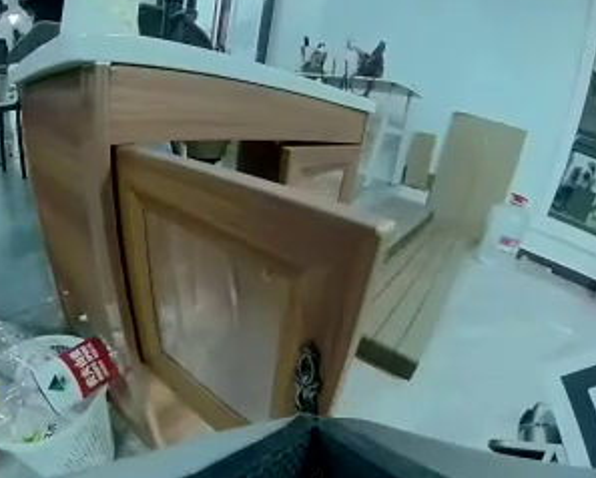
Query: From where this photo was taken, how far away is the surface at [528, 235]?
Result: Approximately 2.09 meters.
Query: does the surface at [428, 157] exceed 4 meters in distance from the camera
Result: Nope.
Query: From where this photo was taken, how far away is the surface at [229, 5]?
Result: Approximately 3.47 meters.
